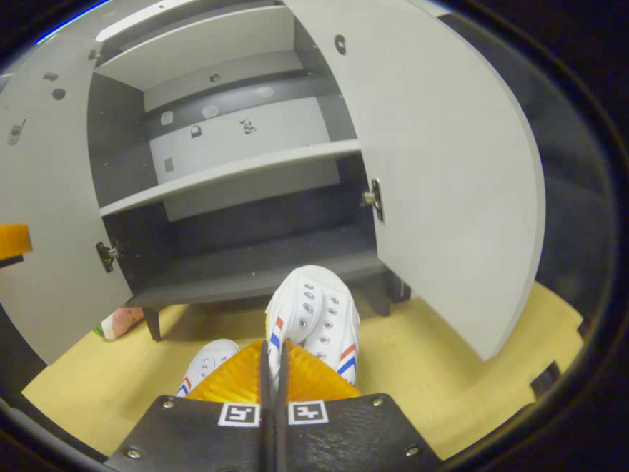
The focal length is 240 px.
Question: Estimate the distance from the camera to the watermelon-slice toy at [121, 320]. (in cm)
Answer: 36.2 centimetres

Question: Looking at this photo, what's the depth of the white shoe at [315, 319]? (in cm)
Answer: 17.4 centimetres

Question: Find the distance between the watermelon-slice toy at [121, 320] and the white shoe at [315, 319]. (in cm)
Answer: 51.4 centimetres

